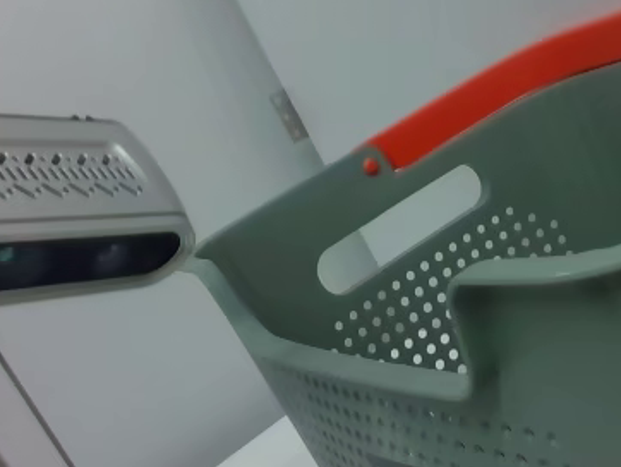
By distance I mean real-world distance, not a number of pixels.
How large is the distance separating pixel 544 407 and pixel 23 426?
62.4cm

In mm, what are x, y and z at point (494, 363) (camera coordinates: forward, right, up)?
(261, 47, -33)

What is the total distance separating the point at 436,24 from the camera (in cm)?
65.0

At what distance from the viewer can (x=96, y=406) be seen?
83.0 centimetres

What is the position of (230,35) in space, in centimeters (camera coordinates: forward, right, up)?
(83.9, -6.3, 15.8)

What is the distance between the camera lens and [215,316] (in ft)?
2.82

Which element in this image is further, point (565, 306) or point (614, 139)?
point (614, 139)

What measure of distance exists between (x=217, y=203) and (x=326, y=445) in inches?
16.62

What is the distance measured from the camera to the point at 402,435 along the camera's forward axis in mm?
346

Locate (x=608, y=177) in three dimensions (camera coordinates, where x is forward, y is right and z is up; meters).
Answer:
(0.573, 0.167, 0.032)

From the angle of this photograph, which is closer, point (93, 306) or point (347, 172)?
point (347, 172)

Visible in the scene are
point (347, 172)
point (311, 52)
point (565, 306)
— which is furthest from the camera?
point (311, 52)

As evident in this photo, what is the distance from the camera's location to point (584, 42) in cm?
54.5

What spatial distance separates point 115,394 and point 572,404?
0.63 metres

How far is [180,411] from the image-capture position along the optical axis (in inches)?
33.66

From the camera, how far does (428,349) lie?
57.1 centimetres

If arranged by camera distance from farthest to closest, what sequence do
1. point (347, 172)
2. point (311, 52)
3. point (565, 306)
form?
point (311, 52) > point (347, 172) > point (565, 306)

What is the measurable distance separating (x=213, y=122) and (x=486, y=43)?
28.7cm

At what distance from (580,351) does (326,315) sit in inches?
12.50

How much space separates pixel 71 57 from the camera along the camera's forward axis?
0.80 meters

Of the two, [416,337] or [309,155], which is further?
[309,155]

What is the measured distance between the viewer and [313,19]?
2.469ft

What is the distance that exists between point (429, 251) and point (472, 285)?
33.0cm
